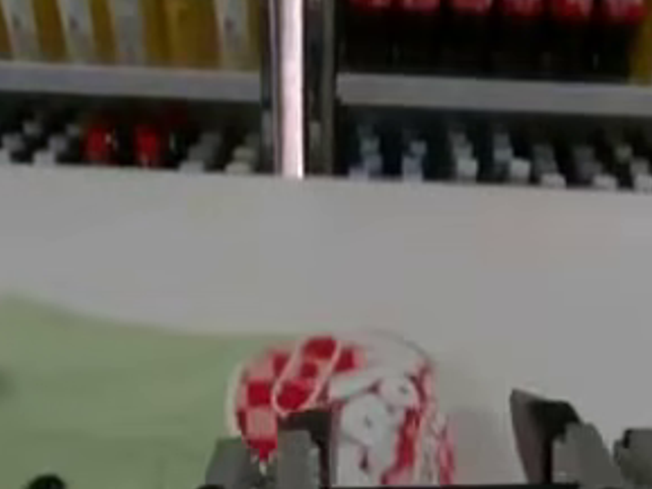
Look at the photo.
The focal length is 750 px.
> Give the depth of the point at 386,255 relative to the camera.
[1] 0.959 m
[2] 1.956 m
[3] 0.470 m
[3] 0.470 m
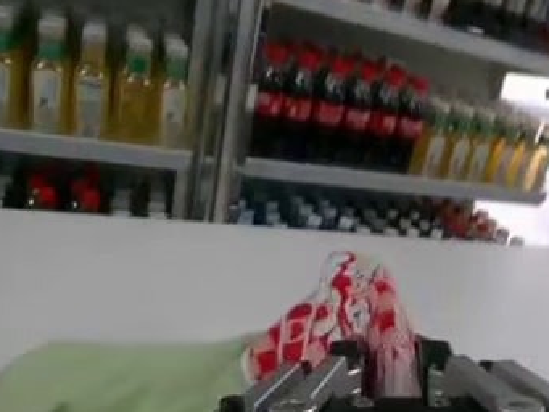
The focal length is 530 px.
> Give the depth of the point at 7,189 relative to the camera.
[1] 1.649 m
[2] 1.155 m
[2] 1.155 m
